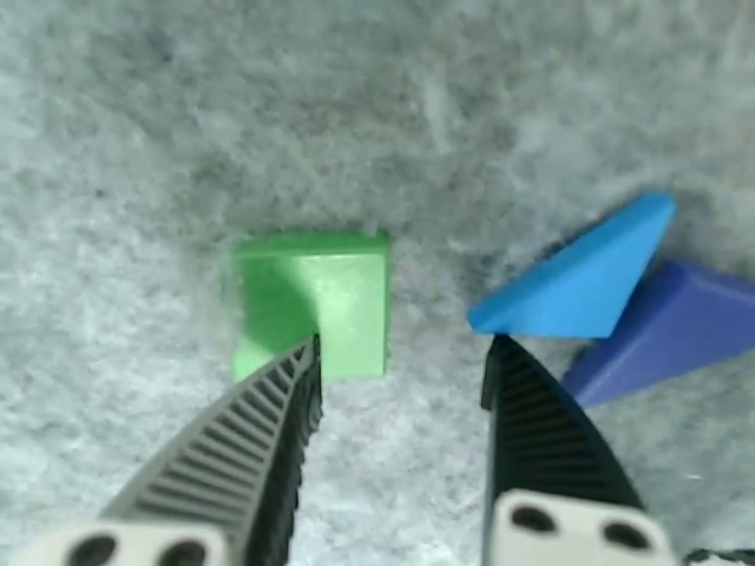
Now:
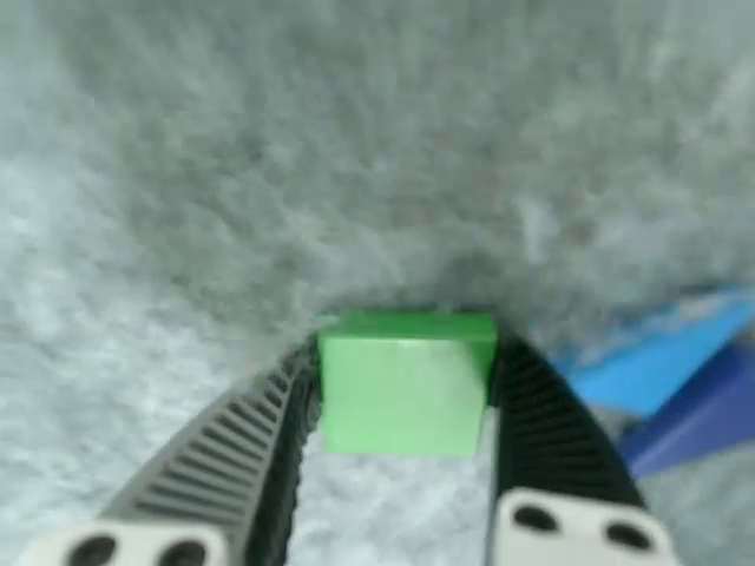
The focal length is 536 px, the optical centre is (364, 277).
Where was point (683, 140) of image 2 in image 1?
[595, 32]
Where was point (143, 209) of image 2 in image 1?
[58, 116]
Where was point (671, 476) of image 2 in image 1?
[629, 408]
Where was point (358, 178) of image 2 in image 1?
[269, 78]
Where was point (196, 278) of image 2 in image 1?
[119, 192]
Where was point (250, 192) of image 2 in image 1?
[163, 96]
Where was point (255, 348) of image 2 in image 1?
[187, 268]
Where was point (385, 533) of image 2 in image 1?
[342, 472]
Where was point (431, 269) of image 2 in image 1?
[355, 178]
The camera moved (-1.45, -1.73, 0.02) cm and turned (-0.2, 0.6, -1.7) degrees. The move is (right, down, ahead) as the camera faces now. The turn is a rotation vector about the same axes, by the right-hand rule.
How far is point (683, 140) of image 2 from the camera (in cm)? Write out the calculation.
Match in image 1: (595, 32)
Lens distortion: small
Without the rotation = (595, 32) rotated by (0.2, -0.6, 1.7) degrees = (596, 38)
Shift in y = 38 - 140 = -102 px
Pixels from centre = 38 - 277 = -239 px
Depth = (focal length × move down - pixels from centre × move ahead) / shift = (536 × (-1.73) - (-239) × 0.02) / (-102) = (-927.28 - (-4.78)) / (-102) = -922.5 / (-102) = 9.0 cm
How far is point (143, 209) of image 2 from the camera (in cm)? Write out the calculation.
Match in image 1: (58, 116)
Lens distortion: small
Without the rotation = (58, 116) rotated by (0.2, -0.6, 1.7) degrees = (55, 104)
Shift in y = 104 - 209 = -105 px
Pixels from centre = 104 - 277 = -173 px
Depth = (focal length × move down - pixels from centre × move ahead) / shift = (536 × (-1.73) - (-173) × 0.02) / (-105) = (-927.28 - (-3.46)) / (-105) = -923.82 / (-105) = 8.8 cm
